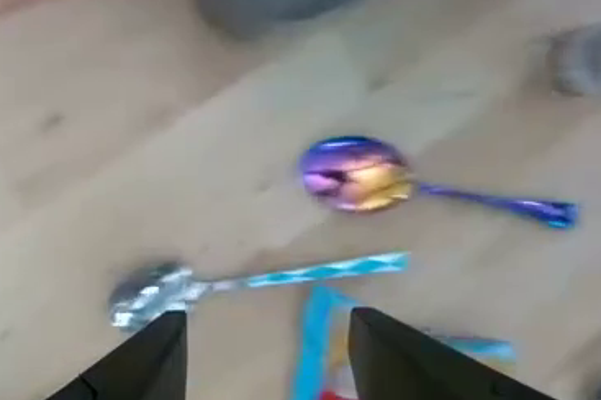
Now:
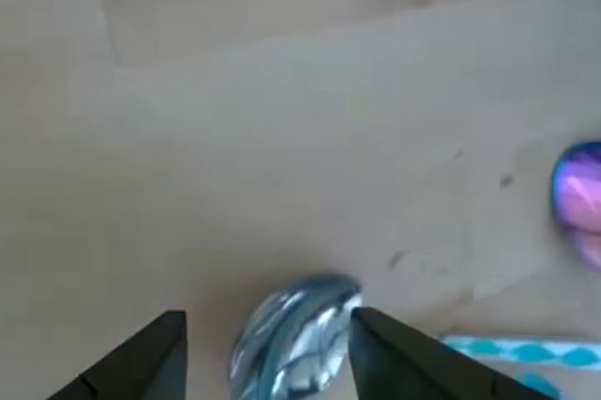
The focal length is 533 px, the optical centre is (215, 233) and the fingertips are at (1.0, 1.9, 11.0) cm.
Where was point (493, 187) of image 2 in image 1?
[258, 192]
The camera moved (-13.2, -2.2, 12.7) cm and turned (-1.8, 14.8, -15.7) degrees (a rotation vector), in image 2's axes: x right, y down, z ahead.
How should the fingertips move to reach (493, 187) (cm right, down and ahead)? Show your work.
Same point in image 1: (258, 192)
Lens distortion: small
Corrected for the turn = (258, 192) rotated by (1.8, -14.8, 15.7) degrees = (133, 169)
Shift in x = 133 - 493 = -360 px
Pixels from centre = 133 - 215 = -82 px
Depth = (focal length · move right - pixels from centre · move ahead) / shift = (533 · (-13.2) - (-82) · 12.7) / (-360) = (-7035.6 - (-1041.4)) / (-360) = -5994.2 / (-360) = 16.7 cm
Right of the camera = (x - centre x) · depth / focal length = (493 - 215) · 16.7 / 533 = 8.7 cm
Down from the camera = (y - centre y) · depth / focal length = (187 - 233) · 16.7 / 533 = -1.4 cm
From the fingertips = (right, down, depth) - fingertips = (8.7, -1.4, 16.7) - (1.0, 1.9, 11.0) = (7.7, -3.3, 5.7) cm
Between the fingers? no
